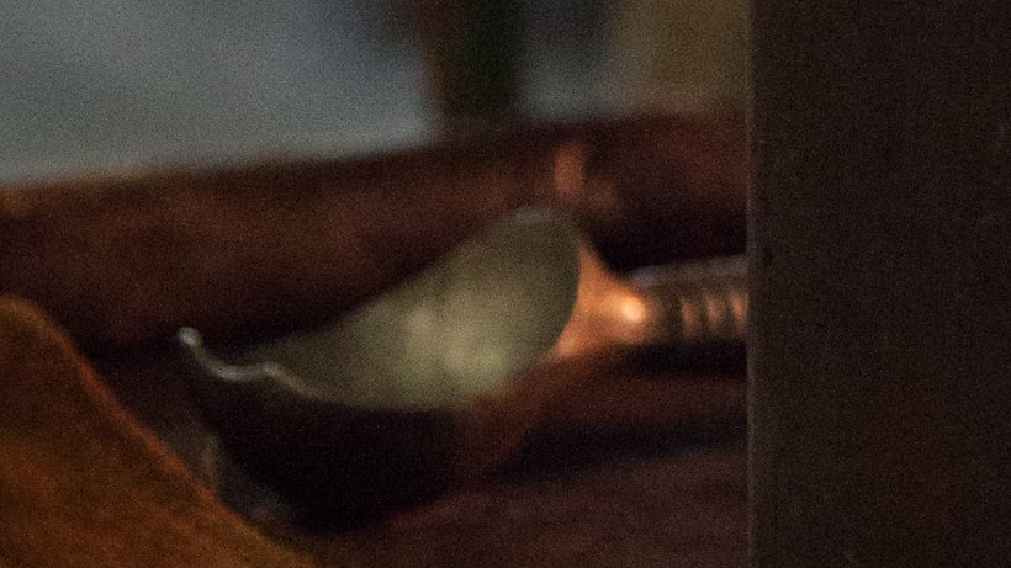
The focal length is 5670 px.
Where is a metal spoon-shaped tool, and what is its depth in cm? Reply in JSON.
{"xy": [453, 366], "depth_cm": 92.4}
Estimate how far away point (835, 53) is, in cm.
76.2
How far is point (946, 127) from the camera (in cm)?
74.6
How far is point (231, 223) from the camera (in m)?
0.996
